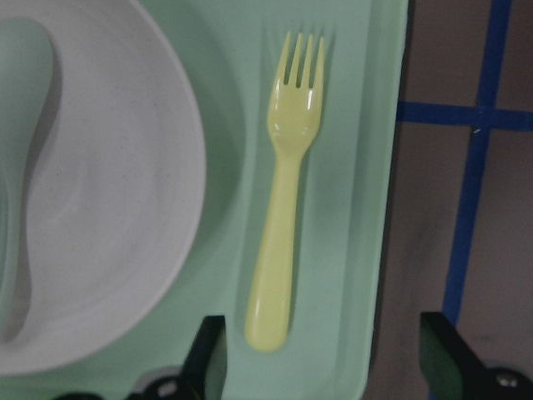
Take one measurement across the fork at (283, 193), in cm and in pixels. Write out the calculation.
True size ≈ 14.5 cm
Edge pixels: (263, 351), (300, 64)
Size in pixels = √((300 − 263)² + (351 − 64)²) = 289 px
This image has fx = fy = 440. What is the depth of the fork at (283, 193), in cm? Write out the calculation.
Depth = focal length × true size / size in pixels = 440 × 14.5 / 289 = 22.1 cm
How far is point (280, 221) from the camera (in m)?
0.214
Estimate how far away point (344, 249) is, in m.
0.221
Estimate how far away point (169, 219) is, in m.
0.217
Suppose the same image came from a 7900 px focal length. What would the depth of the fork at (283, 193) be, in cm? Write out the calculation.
Depth = focal length × true size / size in pixels = 7900 × 14.5 / 289 = 396.4 cm
